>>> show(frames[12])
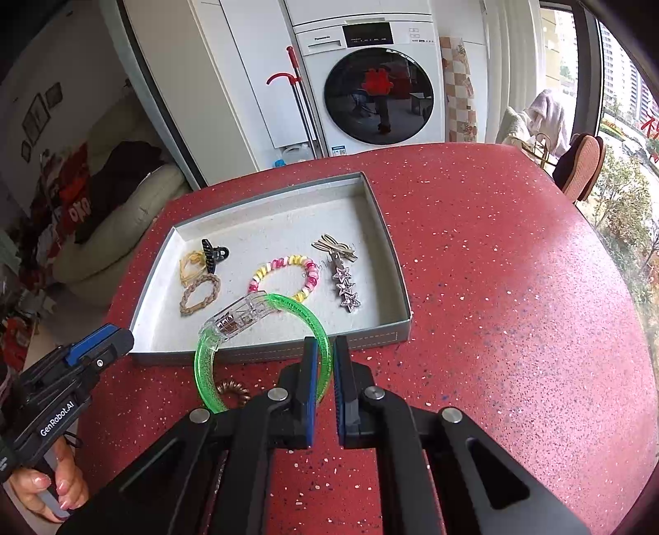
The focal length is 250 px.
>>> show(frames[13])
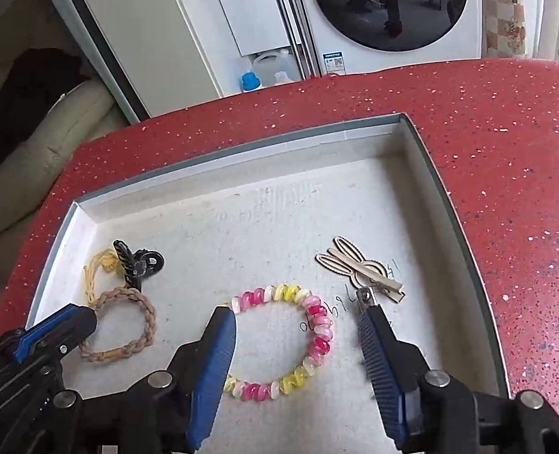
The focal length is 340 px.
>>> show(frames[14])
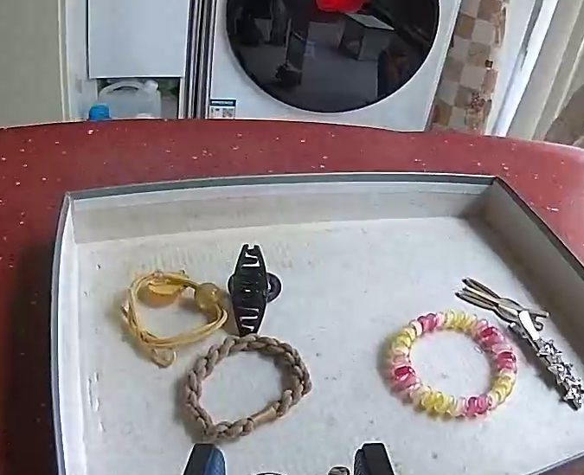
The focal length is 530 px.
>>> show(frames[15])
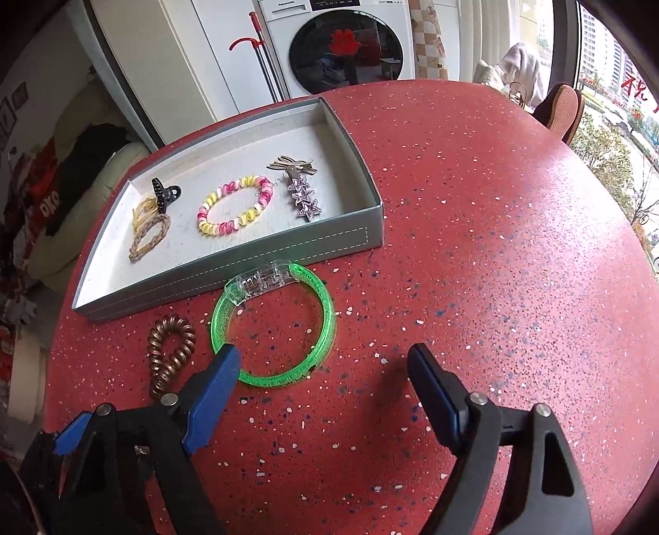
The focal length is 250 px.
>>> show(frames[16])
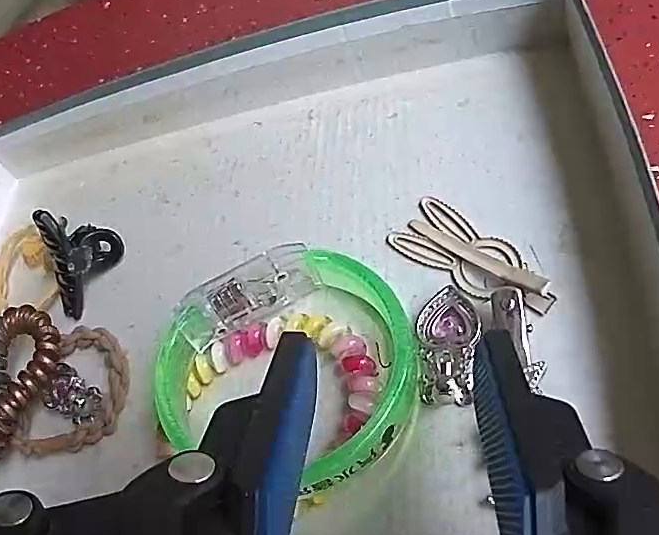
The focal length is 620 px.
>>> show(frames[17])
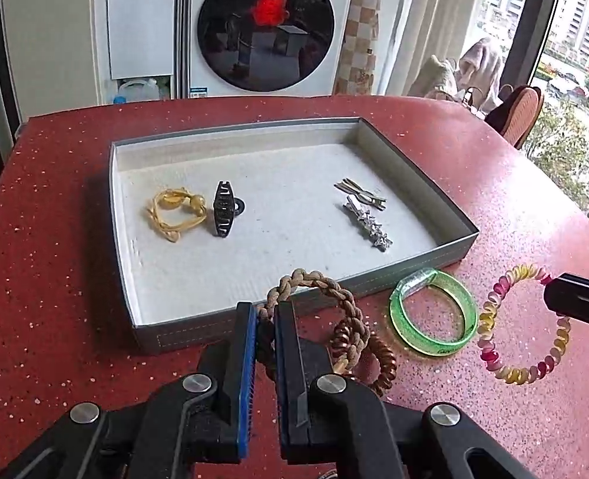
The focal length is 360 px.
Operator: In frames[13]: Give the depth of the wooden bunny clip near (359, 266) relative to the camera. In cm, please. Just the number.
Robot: 18.0
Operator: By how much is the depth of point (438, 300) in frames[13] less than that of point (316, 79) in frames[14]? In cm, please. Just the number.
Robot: 108.7
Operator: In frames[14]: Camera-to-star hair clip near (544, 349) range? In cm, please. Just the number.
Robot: 26.3
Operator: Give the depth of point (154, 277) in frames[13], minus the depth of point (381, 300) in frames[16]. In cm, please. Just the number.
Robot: 5.8
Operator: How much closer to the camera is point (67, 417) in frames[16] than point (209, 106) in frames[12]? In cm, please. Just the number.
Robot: 49.2
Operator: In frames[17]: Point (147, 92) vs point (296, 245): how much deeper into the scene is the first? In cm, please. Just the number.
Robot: 87.6
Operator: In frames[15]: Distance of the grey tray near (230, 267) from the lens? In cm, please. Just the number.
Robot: 15.0
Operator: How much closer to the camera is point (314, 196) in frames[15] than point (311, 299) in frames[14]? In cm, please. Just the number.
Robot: 9.0
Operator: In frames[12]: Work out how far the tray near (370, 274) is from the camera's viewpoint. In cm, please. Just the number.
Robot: 23.6
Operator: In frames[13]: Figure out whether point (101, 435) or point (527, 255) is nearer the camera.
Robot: point (101, 435)
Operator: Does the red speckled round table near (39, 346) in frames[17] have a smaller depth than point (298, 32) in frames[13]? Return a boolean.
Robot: true
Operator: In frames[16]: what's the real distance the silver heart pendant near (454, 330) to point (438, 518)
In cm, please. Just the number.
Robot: 5.2
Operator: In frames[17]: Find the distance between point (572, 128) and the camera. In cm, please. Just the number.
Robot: 307.5
